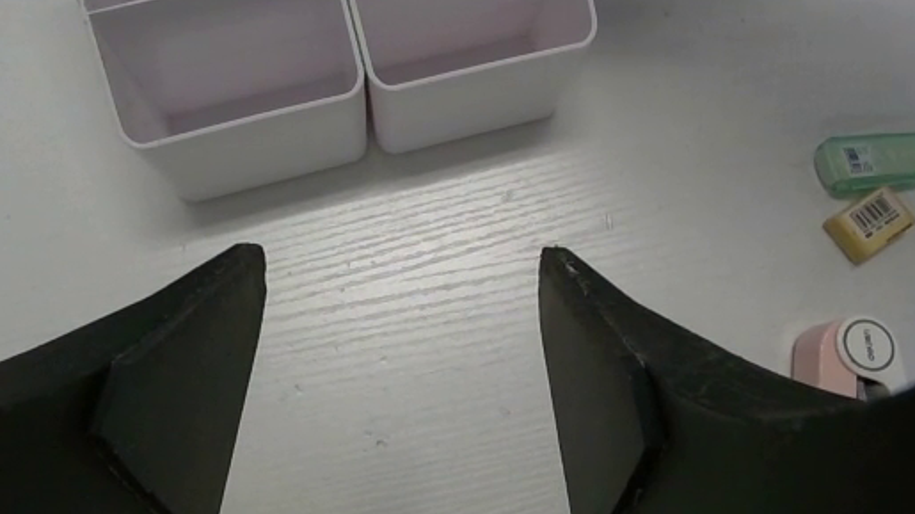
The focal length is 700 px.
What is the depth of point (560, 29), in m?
0.316
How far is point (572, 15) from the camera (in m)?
0.297
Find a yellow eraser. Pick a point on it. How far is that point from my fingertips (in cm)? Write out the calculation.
Where the fingertips would meet: at (398, 261), depth ≈ 14.9 cm
Yellow eraser: at (876, 219), depth ≈ 31.9 cm
Ahead = object depth - fingertip depth = 31.9 - 14.9 = 17.0 cm
Right of the fingertips ≈ 21.4 cm
Down from the fingertips ≈ 0.0 cm
Total distance = √(ahead² + right² + down²) = √(17.0² + 21.4² + 0.0²) = 27.3 cm
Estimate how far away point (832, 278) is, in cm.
32.2
